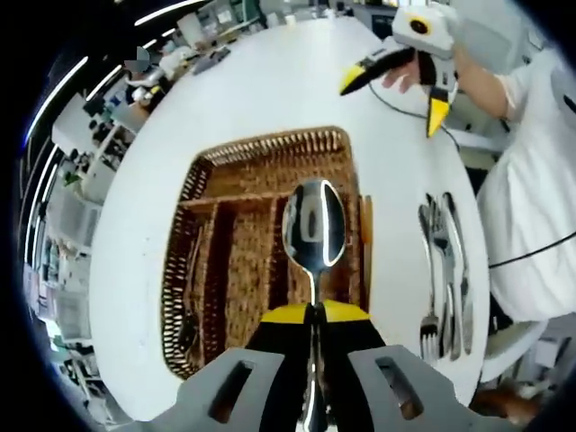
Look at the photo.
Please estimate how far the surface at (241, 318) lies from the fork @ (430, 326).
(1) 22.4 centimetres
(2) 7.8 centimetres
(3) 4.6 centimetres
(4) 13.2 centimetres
1
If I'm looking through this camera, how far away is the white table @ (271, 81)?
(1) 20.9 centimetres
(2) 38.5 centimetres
2
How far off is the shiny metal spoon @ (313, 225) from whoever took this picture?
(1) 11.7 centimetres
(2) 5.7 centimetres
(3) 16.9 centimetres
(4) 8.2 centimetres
1
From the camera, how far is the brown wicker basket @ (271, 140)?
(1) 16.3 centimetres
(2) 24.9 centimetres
2
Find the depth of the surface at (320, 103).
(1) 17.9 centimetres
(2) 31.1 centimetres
2
